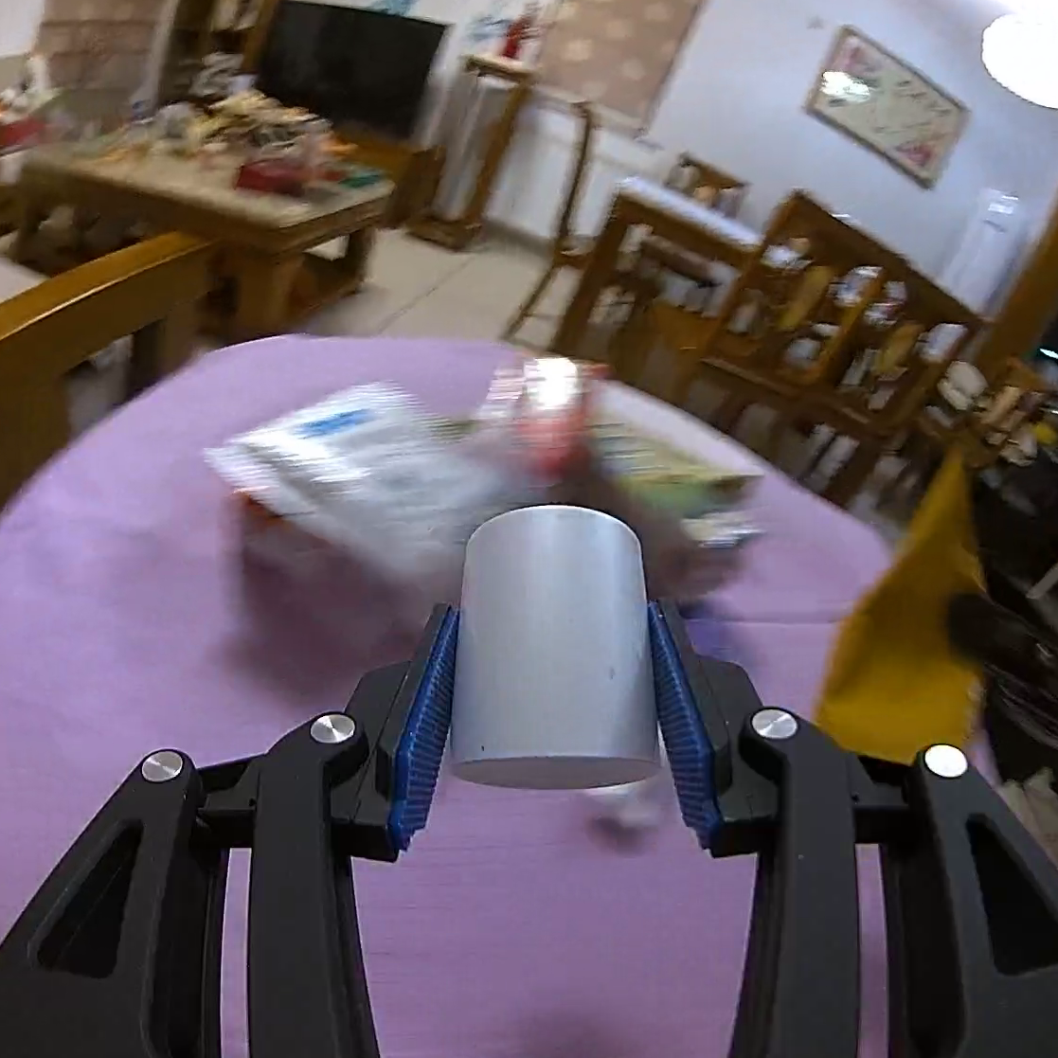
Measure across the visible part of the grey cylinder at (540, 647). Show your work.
Actual size ~ 3.8 cm
Opposite edges: (457, 647), (649, 647)
Apparent size = 649 - 457 = 192 px
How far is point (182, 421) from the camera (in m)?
0.271
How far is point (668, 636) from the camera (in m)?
0.111
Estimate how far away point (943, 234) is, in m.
3.072
